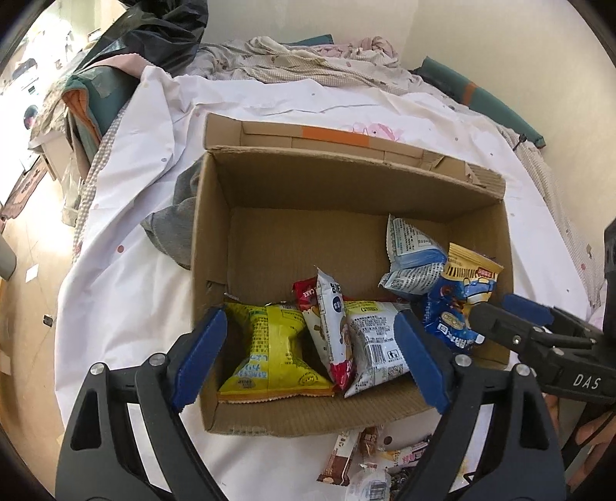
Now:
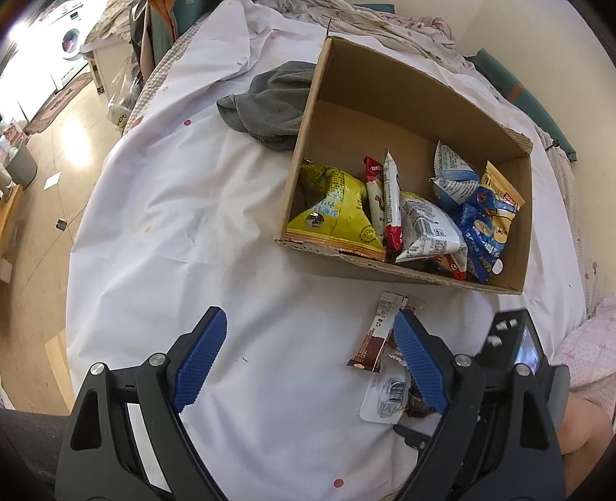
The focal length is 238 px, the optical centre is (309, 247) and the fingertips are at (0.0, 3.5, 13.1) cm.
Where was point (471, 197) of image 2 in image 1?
[434, 289]
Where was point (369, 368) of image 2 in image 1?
[338, 481]
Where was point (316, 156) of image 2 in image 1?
[242, 288]
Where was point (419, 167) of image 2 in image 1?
[369, 256]
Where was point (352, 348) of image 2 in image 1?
[320, 466]
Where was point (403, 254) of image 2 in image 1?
[351, 391]
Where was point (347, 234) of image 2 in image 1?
[285, 384]
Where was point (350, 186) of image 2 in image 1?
[282, 325]
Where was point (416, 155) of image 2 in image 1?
[365, 239]
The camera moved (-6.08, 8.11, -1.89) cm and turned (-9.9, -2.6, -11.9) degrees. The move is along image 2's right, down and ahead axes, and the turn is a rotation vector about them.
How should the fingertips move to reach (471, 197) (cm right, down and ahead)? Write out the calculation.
Match in image 1: (434, 289)
Lens distortion: too large to triangulate
Depth ≈ 20.6 cm
Right of the camera ≈ 17.2 cm
Down from the camera ≈ -5.2 cm
From the fingertips = (right, down, depth) - fingertips = (17.2, -5.2, 20.6) - (0.0, 3.5, 13.1) = (17.2, -8.7, 7.5) cm
Between the fingers? no
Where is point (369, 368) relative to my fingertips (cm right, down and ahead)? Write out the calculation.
Match in image 1: (338, 481)
Lens distortion: too large to triangulate
Depth ≈ 18.9 cm
Right of the camera ≈ 5.4 cm
Down from the camera ≈ 10.9 cm
From the fingertips = (right, down, depth) - fingertips = (5.4, 10.9, 18.9) - (0.0, 3.5, 13.1) = (5.4, 7.4, 5.8) cm
Between the fingers? no
